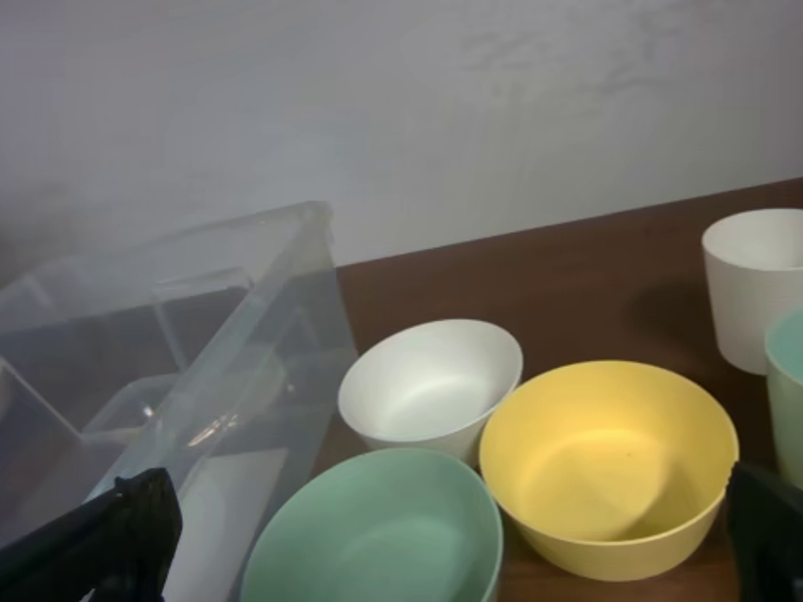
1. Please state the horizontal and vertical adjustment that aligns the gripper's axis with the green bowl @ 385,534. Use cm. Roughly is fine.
left: 3, down: 17
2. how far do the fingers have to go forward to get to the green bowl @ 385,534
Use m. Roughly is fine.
0.14
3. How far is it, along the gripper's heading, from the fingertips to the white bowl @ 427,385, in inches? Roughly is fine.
11
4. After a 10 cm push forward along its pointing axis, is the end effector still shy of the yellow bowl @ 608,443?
yes
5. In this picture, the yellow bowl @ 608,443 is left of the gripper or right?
right
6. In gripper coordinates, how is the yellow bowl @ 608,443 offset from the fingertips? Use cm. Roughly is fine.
right: 10, down: 14, forward: 18
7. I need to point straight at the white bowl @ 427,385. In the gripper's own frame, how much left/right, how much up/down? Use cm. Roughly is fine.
left: 1, down: 15
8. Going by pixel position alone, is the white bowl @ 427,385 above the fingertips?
yes
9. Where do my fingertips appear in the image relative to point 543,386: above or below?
below
